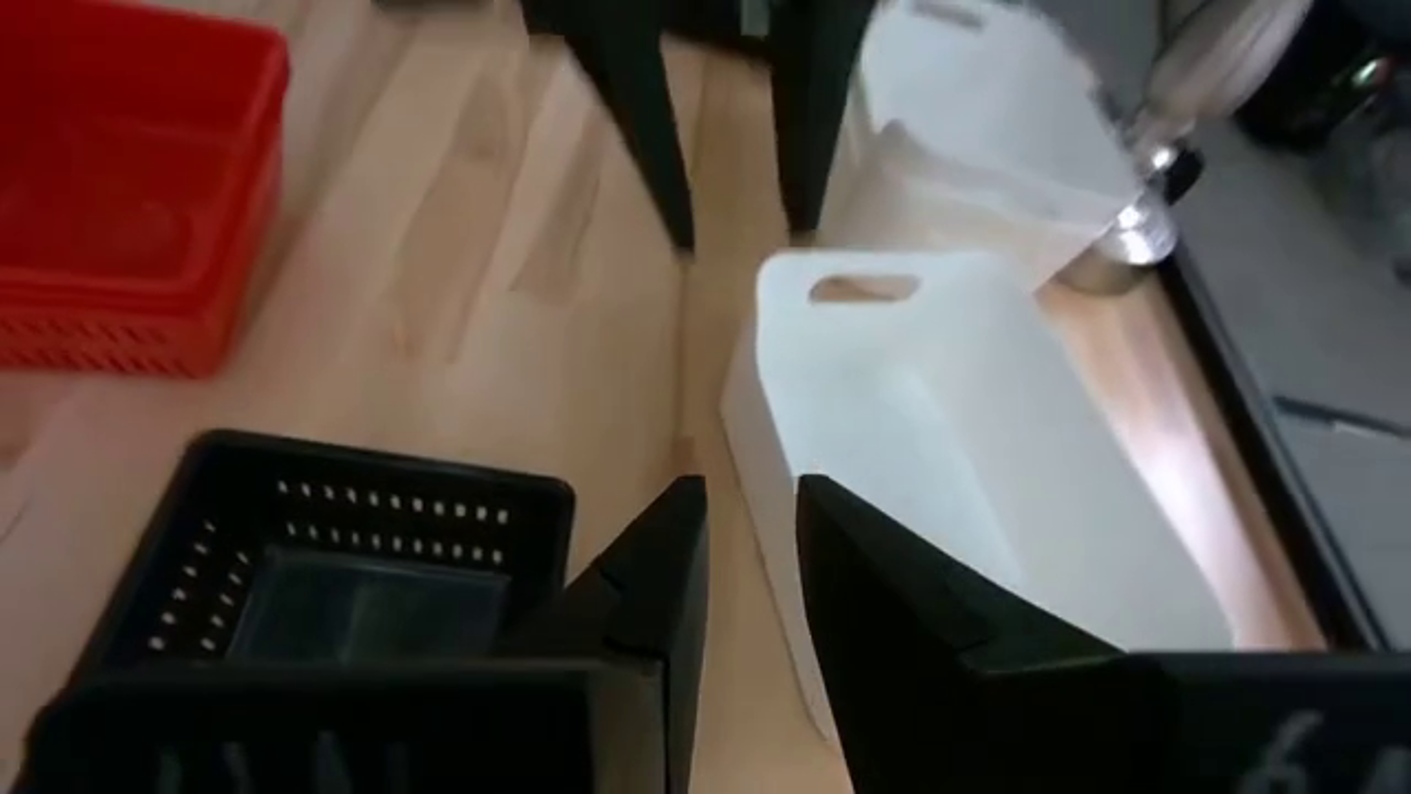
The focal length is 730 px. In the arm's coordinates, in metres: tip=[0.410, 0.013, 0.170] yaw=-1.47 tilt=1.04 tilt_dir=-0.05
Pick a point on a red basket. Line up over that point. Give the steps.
Red basket: at (144, 87)
Going straight down, the gripper lands at: (607, 757)
Error right in the picture ≈ -0.228 m
Error up in the picture ≈ 0.245 m
Picture right, in the arm's axes = (cos(yaw), sin(yaw)) = (cos(-1.47), sin(-1.47)) = (0.101, -0.995)
Picture up, in the arm's axes = (-sin(yaw), cos(yaw)) = (0.995, 0.101)
Move = error right · picture right + error up · picture up = -0.228 · (0.101, -0.995) + 0.245 · (0.995, 0.101) = (0.221, 0.252) m
New position = tip + move = (0.410, 0.013) + (0.221, 0.252) = (0.631, 0.265) m
Length of the move = √(0.221² + 0.252²) = 0.335 m
Lined up already (within 0.02 m)? 0.335 ≥ 0.02, so no
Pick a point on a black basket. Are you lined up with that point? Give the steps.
Black basket: at (276, 499)
Going straight down, the gripper lands at: (607, 757)
Error right in the picture ≈ -0.115 m
Error up in the picture ≈ 0.061 m
Picture right, in the arm's axes = (cos(yaw), sin(yaw)) = (cos(-1.47), sin(-1.47)) = (0.101, -0.995)
Picture up, in the arm's axes = (-sin(yaw), cos(yaw)) = (0.995, 0.101)
Move = error right · picture right + error up · picture up = -0.115 · (0.101, -0.995) + 0.061 · (0.995, 0.101) = (0.049, 0.121) m
New position = tip + move = (0.410, 0.013) + (0.049, 0.121) = (0.459, 0.134) m
Length of the move = √(0.049² + 0.121²) = 0.131 m
Lined up (within 0.02 m)? 0.131 ≥ 0.02, so no
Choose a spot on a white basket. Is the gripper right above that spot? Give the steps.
White basket: at (913, 398)
Going straight down, the gripper lands at: (607, 757)
Error right in the picture ≈ 0.146 m
Error up in the picture ≈ 0.177 m
Picture right, in the arm's axes = (cos(yaw), sin(yaw)) = (cos(-1.47), sin(-1.47)) = (0.101, -0.995)
Picture up, in the arm's axes = (-sin(yaw), cos(yaw)) = (0.995, 0.101)
Move = error right · picture right + error up · picture up = 0.146 · (0.101, -0.995) + 0.177 · (0.995, 0.101) = (0.191, -0.127) m
New position = tip + move = (0.410, 0.013) + (0.191, -0.127) = (0.601, -0.114) m
Length of the move = √(0.191² + (-0.127)²) = 0.229 m
Lined up (within 0.02 m)? 0.229 ≥ 0.02, so no
